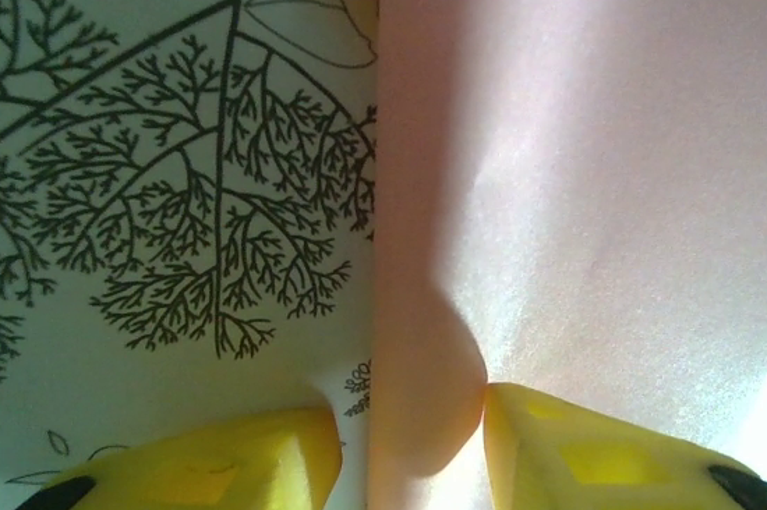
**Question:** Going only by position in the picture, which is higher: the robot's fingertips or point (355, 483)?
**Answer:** the robot's fingertips

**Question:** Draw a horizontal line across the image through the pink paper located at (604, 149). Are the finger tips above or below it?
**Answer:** below

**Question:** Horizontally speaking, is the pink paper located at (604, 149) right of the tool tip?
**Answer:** yes

